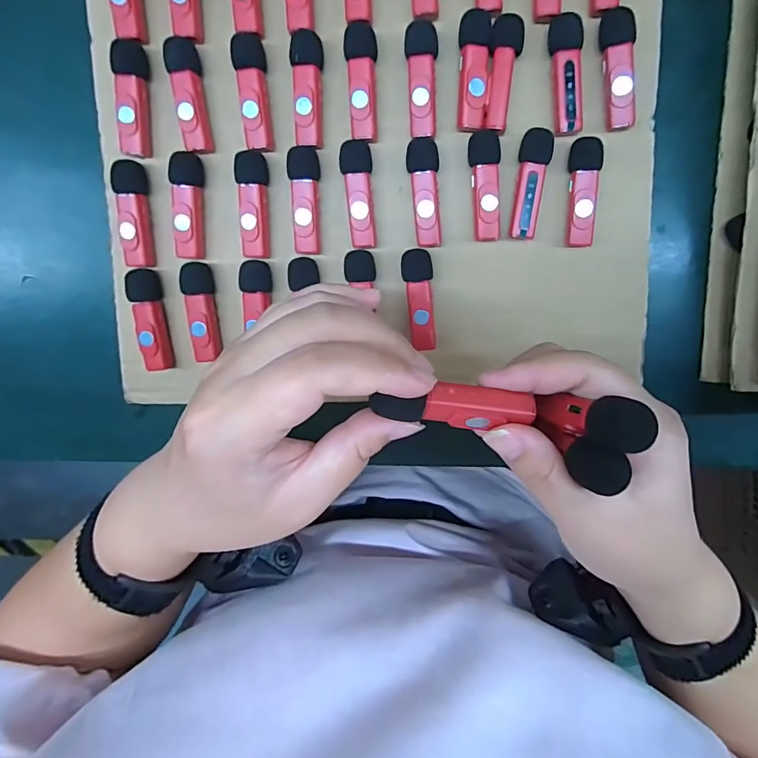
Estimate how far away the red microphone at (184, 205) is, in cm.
28.2
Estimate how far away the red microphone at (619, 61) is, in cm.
26.3
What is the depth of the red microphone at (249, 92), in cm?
27.2
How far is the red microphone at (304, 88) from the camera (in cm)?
27.1
